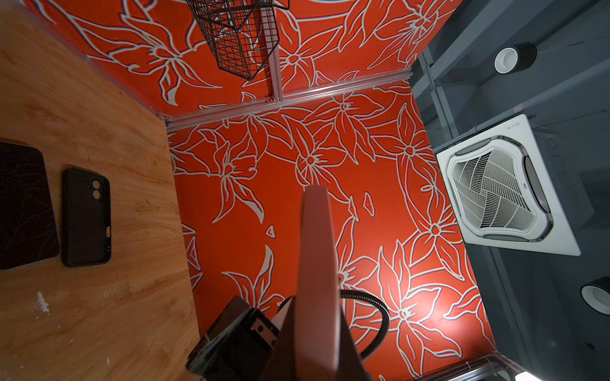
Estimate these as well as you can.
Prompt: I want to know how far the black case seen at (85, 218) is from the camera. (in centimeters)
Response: 35.5 centimeters

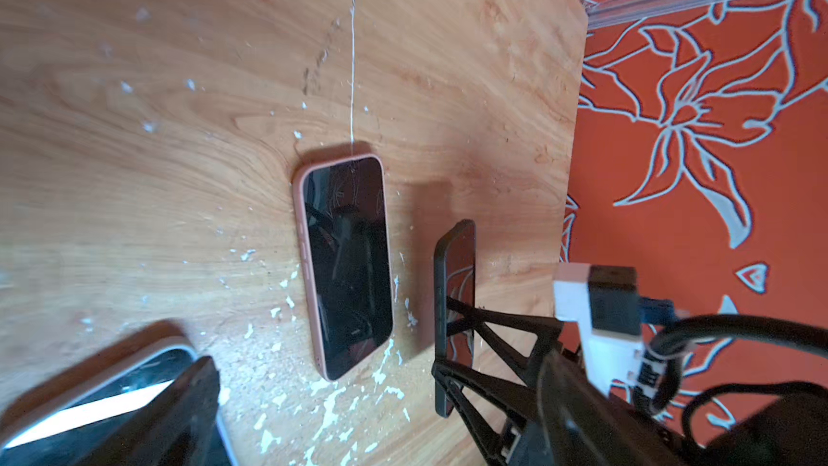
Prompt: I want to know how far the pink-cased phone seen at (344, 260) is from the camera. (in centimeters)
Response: 23.1 centimeters

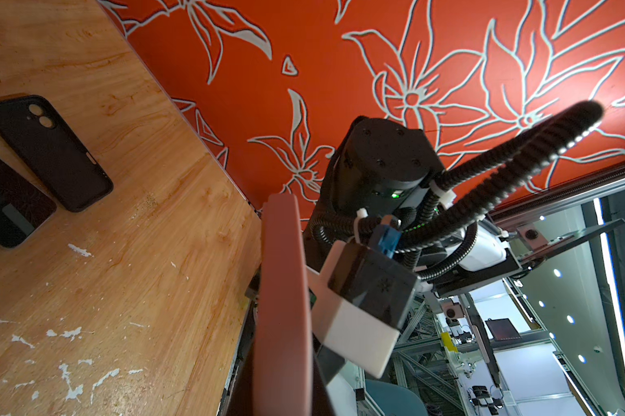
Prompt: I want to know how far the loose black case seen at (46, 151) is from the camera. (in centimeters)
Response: 35.3 centimeters

